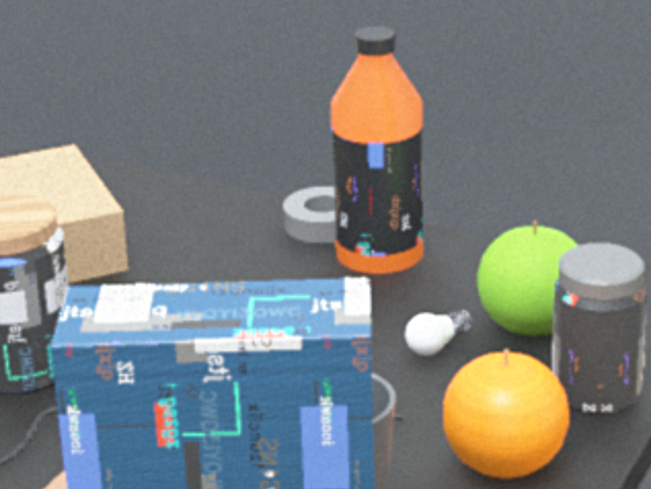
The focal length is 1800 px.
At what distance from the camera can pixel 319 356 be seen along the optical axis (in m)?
0.929

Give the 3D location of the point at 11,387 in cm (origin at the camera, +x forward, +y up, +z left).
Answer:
(126.3, -9.8, 21.6)

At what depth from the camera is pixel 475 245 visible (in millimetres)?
1446

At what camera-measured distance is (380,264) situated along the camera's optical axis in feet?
4.615

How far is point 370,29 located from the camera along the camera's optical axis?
1.361 meters

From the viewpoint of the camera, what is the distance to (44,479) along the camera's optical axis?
1.181 metres

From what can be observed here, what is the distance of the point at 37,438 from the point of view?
1.224 metres

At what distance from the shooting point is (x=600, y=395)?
1208mm

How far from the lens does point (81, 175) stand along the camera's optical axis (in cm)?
146.2

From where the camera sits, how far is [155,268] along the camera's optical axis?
143.1cm

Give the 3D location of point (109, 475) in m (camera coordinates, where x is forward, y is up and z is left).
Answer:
(0.963, -0.121, 0.113)

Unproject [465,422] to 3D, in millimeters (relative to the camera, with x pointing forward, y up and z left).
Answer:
(1130, -111, -88)
